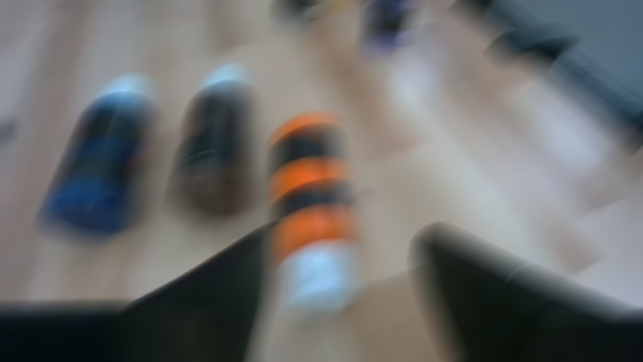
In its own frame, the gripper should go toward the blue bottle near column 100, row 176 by 119mm to the left and 5mm up.
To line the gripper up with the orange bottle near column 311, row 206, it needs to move 15mm to the left.
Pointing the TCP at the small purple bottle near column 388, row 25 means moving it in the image up.
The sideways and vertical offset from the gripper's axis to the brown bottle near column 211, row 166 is 65mm to the left and 9mm up.
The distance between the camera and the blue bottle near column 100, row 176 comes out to 157mm.
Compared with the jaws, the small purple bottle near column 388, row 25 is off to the right.
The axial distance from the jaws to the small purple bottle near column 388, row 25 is 191mm.
